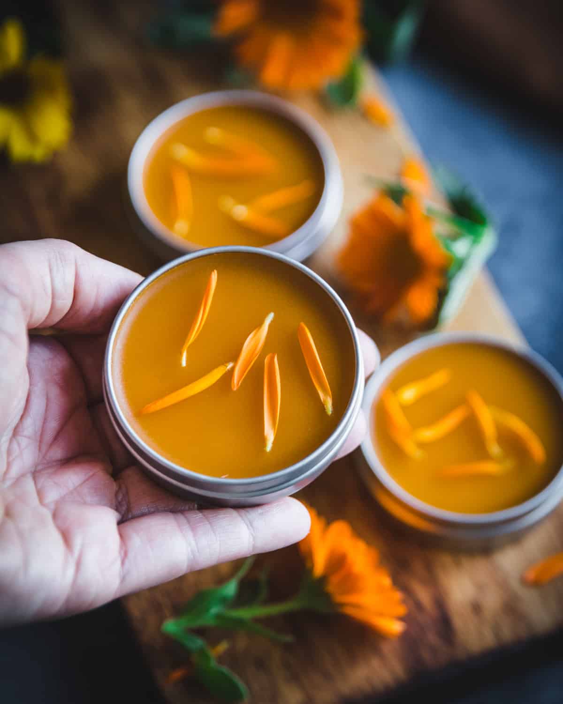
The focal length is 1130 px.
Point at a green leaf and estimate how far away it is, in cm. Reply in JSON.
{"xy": [462, 239], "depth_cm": 34.5}
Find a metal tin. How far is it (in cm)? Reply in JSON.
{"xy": [249, 485], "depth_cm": 26.9}
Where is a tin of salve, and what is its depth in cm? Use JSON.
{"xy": [219, 413], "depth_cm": 27.9}
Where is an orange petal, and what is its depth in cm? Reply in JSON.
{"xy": [219, 163], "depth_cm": 35.7}
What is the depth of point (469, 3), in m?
0.45
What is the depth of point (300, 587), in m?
0.32
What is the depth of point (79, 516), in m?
0.28
